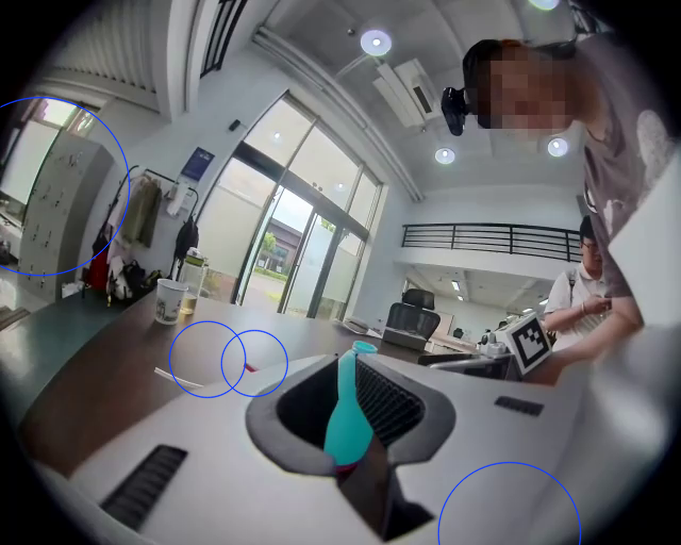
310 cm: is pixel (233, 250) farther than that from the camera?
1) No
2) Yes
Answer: 1
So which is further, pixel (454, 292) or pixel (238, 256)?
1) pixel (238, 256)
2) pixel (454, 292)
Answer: 2
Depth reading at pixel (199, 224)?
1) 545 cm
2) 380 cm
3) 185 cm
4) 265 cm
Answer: 3
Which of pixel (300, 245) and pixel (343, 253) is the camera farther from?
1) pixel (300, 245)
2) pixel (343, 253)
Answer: 2
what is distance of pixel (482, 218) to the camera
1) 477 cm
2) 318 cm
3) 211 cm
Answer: 2
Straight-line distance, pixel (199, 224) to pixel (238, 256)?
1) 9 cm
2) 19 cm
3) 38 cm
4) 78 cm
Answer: 4
